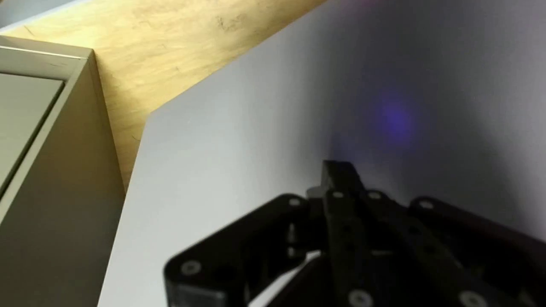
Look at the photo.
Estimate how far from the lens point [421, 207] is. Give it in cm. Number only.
11.8
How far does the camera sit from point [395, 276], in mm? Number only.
88
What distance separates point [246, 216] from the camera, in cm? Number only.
11.5
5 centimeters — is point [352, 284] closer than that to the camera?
nope
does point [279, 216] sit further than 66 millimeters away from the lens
yep
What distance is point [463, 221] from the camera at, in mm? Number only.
109
